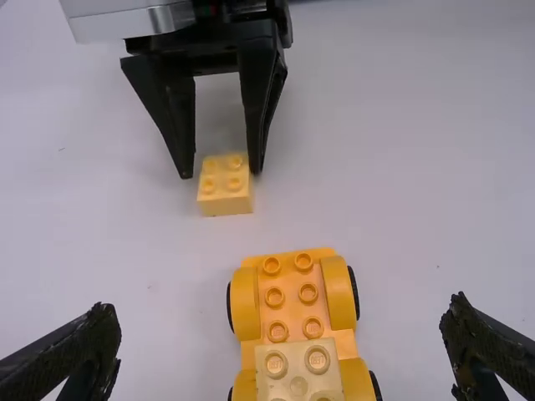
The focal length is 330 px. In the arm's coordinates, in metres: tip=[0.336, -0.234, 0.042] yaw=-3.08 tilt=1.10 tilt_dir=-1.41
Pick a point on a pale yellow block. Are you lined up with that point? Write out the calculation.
Pale yellow block: pixel (298, 376)
Where the gripper would land if it went straight down: (295, 351)
Error right in the image: about 0.002 m
Error up in the image: about -0.008 m
Image right, in the arm's axes = (cos(yaw), sin(yaw)) = (cos(-3.08), sin(-3.08)) = (-0.998, -0.062)
Image up, in the arm's axes = (-sin(yaw), cos(yaw)) = (0.062, -0.998)
Move = error right * image right + error up * image up = 0.002 * (-0.998, -0.062) + (-0.008) * (0.062, -0.998) = (-0.002, 0.008) m
Goal = tip + move = (0.336, -0.234) + (-0.002, 0.008) = (0.334, -0.226) m
Length of the move = sqrt((-0.002)^2 + 0.008^2) = 0.008 m
Lined up (within 0.02 m)? 0.008 < 0.02, so yes
